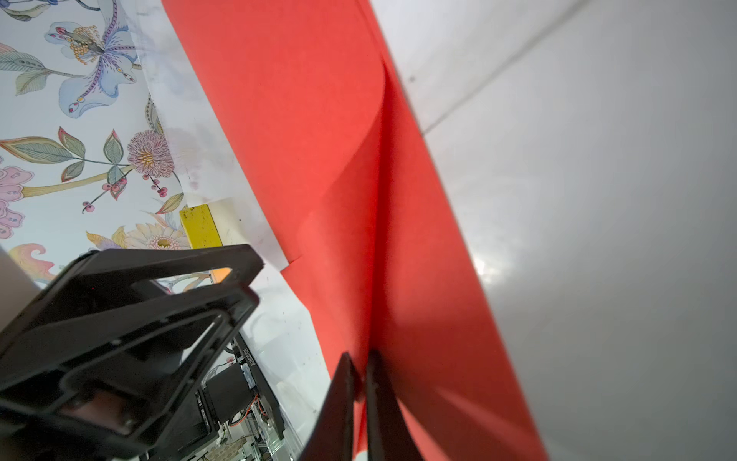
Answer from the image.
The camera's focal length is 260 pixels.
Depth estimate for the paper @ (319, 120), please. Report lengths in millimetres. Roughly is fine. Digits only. 71
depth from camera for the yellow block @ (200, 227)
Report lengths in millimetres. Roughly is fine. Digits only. 301
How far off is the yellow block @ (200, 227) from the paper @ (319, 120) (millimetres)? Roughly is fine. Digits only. 290
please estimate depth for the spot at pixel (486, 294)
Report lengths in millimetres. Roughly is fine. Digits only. 52
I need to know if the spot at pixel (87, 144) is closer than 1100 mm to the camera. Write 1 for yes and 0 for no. 1
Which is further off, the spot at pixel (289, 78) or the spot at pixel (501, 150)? spot at pixel (289, 78)
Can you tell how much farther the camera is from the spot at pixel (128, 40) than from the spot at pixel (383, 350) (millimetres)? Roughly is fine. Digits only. 395
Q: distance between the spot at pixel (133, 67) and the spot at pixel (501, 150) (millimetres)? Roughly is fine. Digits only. 692
